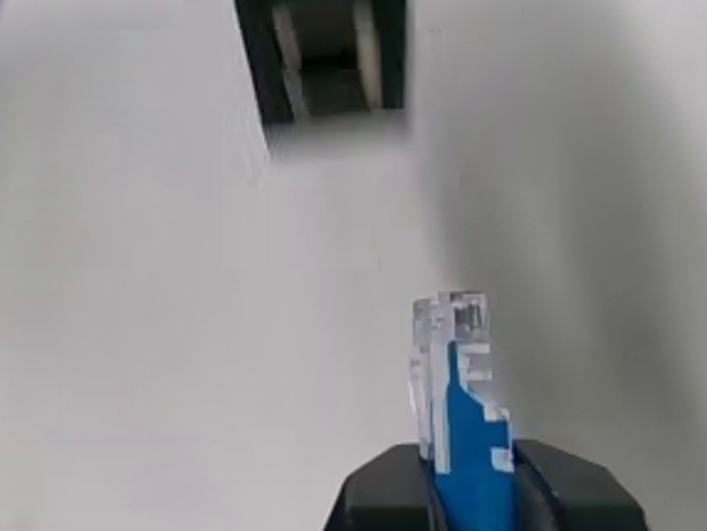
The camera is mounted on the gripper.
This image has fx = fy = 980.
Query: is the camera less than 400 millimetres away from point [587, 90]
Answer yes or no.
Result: Yes.
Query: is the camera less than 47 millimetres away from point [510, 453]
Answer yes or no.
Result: No.
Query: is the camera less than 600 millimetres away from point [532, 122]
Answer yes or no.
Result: Yes.
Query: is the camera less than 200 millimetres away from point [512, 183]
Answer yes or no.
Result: No.
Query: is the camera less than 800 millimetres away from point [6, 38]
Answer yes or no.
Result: Yes.
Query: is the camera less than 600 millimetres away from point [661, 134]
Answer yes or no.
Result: Yes.
